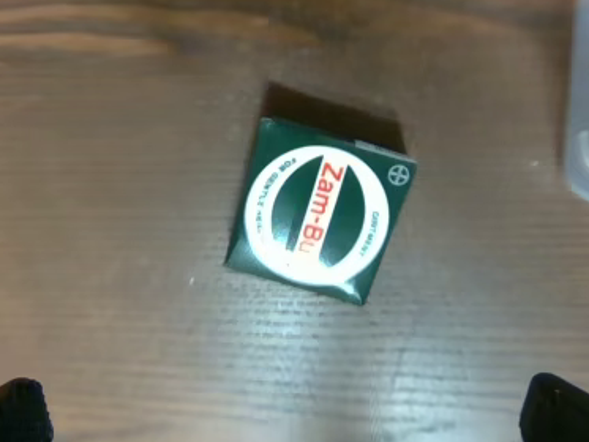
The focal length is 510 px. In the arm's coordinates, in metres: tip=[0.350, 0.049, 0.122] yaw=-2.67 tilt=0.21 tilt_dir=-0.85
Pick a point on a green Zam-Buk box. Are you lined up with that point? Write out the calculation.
Green Zam-Buk box: pixel (329, 183)
Going straight down, the gripper lands at: (285, 240)
Gap right in the picture ~ 0.016 m
Gap up in the picture ~ 0.023 m
Picture right, in the arm's axes = (cos(yaw), sin(yaw)) = (cos(-2.67), sin(-2.67)) = (-0.891, -0.454)
Picture up, in the arm's axes = (-sin(yaw), cos(yaw)) = (0.454, -0.891)
Move = gap right * picture right + gap up * picture up = 0.016 * (-0.891, -0.454) + 0.023 * (0.454, -0.891) = (-0.004, -0.028) m
Target = tip + move = (0.350, 0.049) + (-0.004, -0.028) = (0.346, 0.021) m
Length of the move = sqrt((-0.004)**2 + (-0.028)**2) = 0.028 m
Lined up (within 0.02 m)? 0.028 >= 0.02, so no
